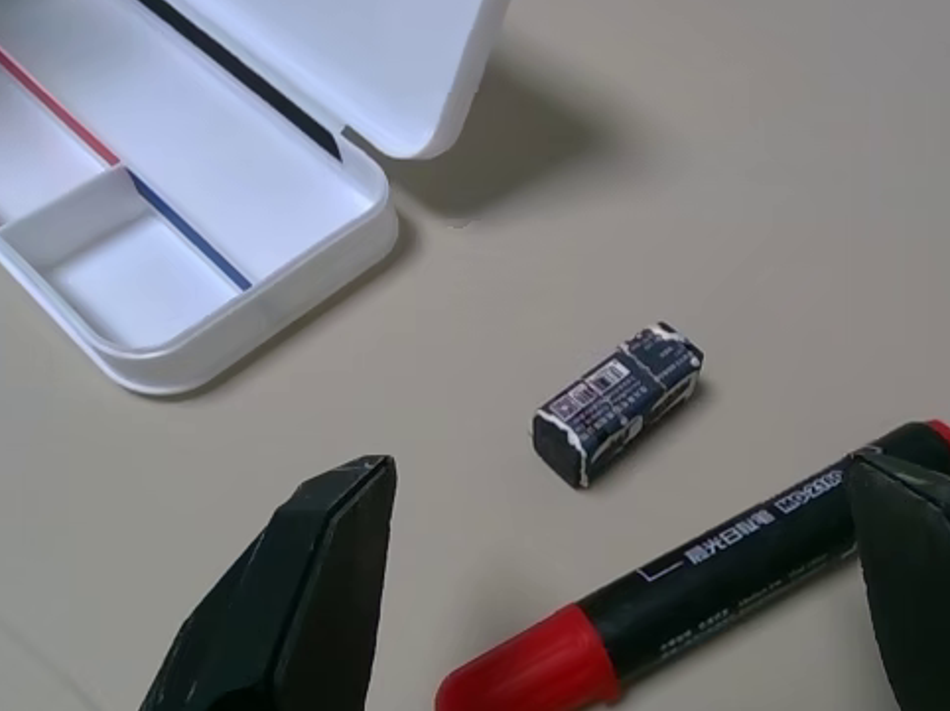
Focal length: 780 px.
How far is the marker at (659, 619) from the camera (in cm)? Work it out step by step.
Actual span ≈ 1.8 cm
Opposite edges: (634, 572), (679, 655)
Span in pixels = √((679 − 634)² + (655 − 572)²) = 94 px
Depth = focal length × actual span / span in pixels = 780 × 1.8 / 94 = 14.9 cm
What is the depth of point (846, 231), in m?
0.218
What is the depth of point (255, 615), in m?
0.079
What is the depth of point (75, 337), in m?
0.187
